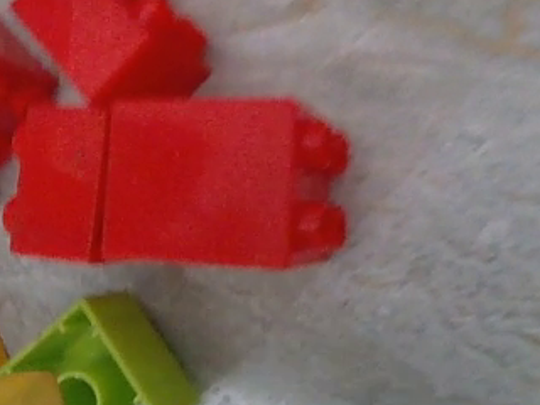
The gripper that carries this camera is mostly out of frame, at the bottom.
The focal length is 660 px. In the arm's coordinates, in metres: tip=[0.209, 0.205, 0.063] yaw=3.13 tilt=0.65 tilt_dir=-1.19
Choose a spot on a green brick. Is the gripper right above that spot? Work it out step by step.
Green brick: pixel (98, 380)
Going straight down, the gripper lands at: (376, 348)
Gap right in the image ≈ -0.054 m
Gap up in the image ≈ -0.005 m
Image right, in the arm's axes = (cos(yaw), sin(yaw)) = (cos(3.13), sin(3.13)) = (-1.000, 0.012)
Image up, in the arm's axes = (-sin(yaw), cos(yaw)) = (-0.012, -1.000)
Move = gap right × image right + gap up × image up = -0.054 × (-1.000, 0.012) + (-0.005) × (-0.012, -1.000) = (0.054, 0.004) m
Goal = tip + move = (0.209, 0.205) + (0.054, 0.004) = (0.263, 0.209) m
Length of the move = √(0.054² + 0.004²) = 0.054 m
Lined up (within 0.02 m)? 0.054 ≥ 0.02, so no
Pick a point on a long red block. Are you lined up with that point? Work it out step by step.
Long red block: pixel (183, 183)
Going straight down, the gripper lands at: (376, 348)
Gap right in the image ≈ -0.029 m
Gap up in the image ≈ 0.035 m
Image right, in the arm's axes = (cos(yaw), sin(yaw)) = (cos(3.13), sin(3.13)) = (-1.000, 0.012)
Image up, in the arm's axes = (-sin(yaw), cos(yaw)) = (-0.012, -1.000)
Move = gap right × image right + gap up × image up = -0.029 × (-1.000, 0.012) + 0.035 × (-0.012, -1.000) = (0.029, -0.035) m
Goal = tip + move = (0.209, 0.205) + (0.029, -0.035) = (0.238, 0.170) m
Length of the move = √(0.029² + (-0.035)²) = 0.045 m
Lined up (within 0.02 m)? 0.045 ≥ 0.02, so no
